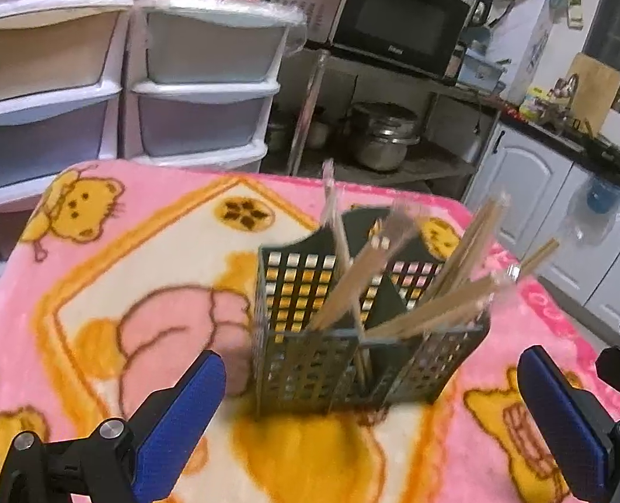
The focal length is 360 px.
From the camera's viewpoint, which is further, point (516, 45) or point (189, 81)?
point (516, 45)

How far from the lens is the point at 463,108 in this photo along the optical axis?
1591mm

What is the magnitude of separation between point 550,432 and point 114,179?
0.601 m

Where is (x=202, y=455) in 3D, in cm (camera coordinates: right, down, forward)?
(-8.7, 15.2, 23.3)

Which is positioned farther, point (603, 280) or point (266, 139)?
point (603, 280)

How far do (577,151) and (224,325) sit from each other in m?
1.617

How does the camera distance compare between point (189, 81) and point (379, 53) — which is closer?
point (189, 81)

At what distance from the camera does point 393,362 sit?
0.854ft

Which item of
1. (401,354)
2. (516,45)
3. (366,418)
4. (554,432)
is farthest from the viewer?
(516,45)

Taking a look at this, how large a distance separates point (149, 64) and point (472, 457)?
77.1 cm

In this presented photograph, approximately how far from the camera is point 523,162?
1.439m

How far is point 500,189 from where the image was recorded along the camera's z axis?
1.569m

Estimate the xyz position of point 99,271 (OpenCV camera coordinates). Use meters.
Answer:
(-0.242, 0.021, 0.360)

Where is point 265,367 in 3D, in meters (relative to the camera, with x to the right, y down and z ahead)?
(-0.032, 0.078, 0.236)

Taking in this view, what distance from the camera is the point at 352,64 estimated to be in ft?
2.540

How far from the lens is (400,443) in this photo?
0.884 feet

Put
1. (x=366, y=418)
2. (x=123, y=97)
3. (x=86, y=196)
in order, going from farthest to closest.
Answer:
(x=123, y=97), (x=86, y=196), (x=366, y=418)

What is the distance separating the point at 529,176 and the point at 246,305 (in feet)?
5.170

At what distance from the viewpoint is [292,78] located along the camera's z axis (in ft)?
3.758

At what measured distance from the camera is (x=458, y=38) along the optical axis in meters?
0.836

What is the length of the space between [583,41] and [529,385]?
7.739 ft

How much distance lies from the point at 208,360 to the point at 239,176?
53.6 cm

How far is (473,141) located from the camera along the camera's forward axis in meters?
1.601
